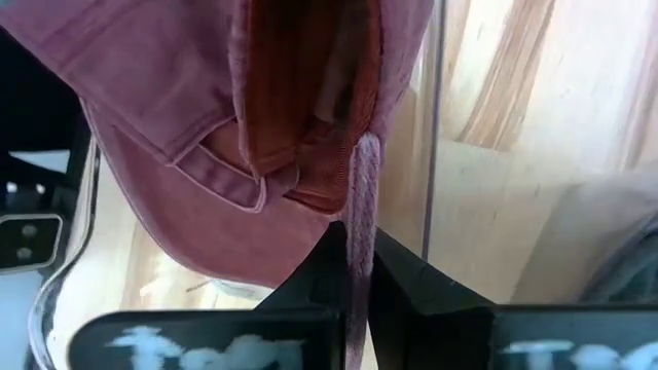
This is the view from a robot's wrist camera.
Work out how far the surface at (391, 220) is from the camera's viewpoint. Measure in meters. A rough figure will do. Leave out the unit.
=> 0.21
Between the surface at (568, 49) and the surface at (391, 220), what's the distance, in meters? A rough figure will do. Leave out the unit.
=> 0.14
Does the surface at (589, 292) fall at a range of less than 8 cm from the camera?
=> no
